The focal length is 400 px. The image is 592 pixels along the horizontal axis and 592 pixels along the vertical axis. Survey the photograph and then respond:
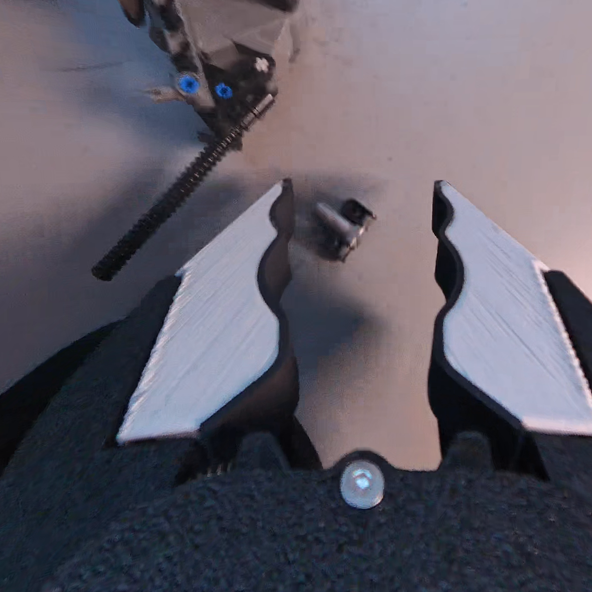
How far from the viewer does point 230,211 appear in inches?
6.97

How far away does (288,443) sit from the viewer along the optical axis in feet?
0.542

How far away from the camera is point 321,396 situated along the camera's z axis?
173 millimetres

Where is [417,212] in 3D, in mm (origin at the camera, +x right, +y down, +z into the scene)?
(53, -37, 166)

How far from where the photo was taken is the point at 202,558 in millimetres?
54

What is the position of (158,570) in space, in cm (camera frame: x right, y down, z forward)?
(-1.4, 2.9, 5.4)

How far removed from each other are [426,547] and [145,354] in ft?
0.183

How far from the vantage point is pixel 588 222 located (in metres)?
0.155

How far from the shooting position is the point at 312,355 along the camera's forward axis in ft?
0.569

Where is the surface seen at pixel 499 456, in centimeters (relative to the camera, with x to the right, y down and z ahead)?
(3.4, 2.6, 6.7)

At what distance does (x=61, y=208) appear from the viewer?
18.6 centimetres

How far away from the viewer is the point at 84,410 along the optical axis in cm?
7.5

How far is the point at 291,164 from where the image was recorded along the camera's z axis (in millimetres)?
173
